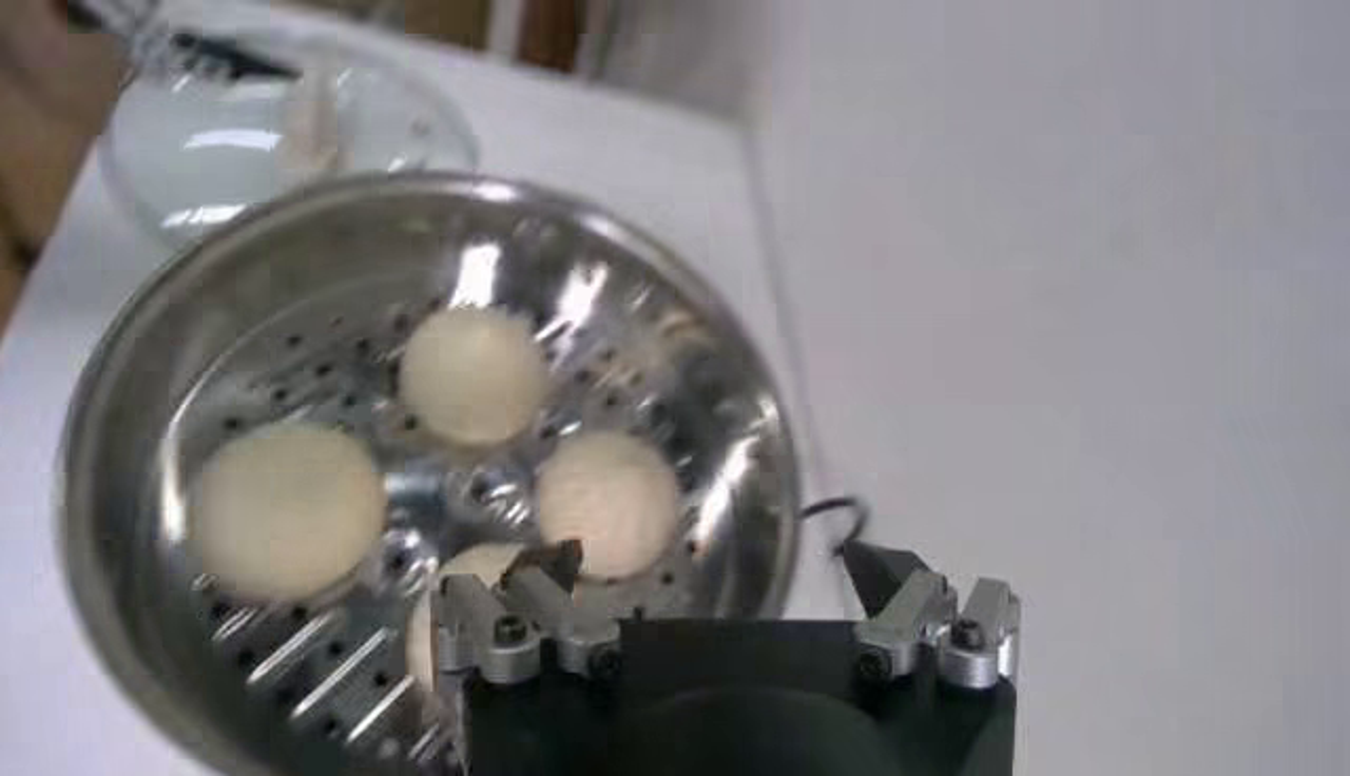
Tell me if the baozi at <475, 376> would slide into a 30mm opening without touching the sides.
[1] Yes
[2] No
[2] No

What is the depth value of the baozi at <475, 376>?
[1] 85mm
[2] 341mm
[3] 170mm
[2] 341mm

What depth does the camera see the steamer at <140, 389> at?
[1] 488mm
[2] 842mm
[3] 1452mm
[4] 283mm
[4] 283mm

